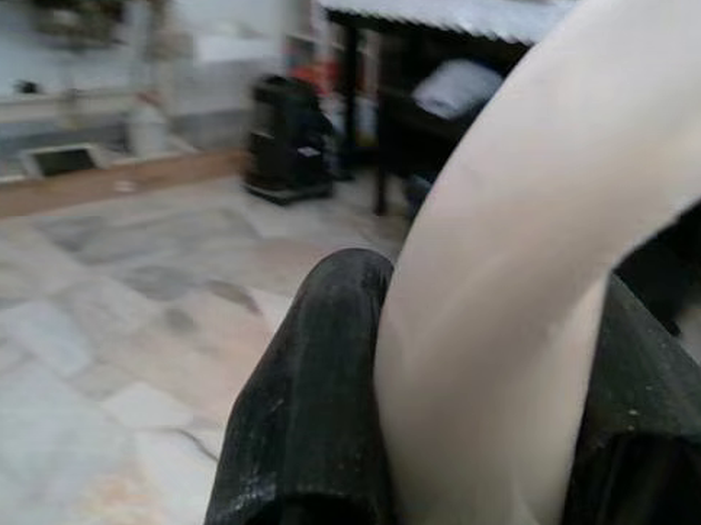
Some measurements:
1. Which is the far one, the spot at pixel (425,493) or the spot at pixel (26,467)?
spot at pixel (26,467)
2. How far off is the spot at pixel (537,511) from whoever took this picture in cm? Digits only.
6.1
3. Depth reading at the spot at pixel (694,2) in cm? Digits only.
6.1
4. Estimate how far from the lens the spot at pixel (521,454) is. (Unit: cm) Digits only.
5.9
